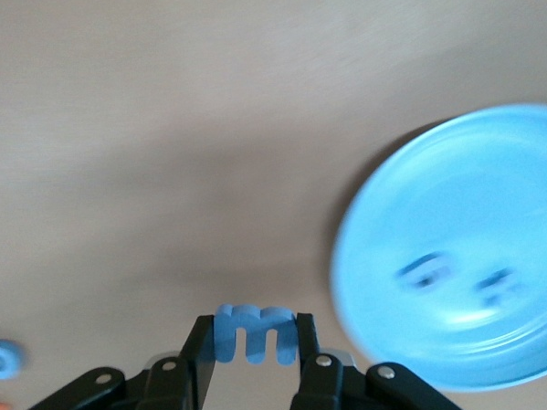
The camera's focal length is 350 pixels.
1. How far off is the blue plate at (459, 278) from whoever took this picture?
Approximately 25.0cm.
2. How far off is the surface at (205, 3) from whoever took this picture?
Approximately 20.7cm.
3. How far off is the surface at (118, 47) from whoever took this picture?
Approximately 21.5cm.
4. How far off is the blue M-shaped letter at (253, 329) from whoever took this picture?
Approximately 14.7cm.
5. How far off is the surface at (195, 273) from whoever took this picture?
Approximately 25.7cm.
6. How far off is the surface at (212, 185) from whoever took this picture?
Approximately 23.8cm.
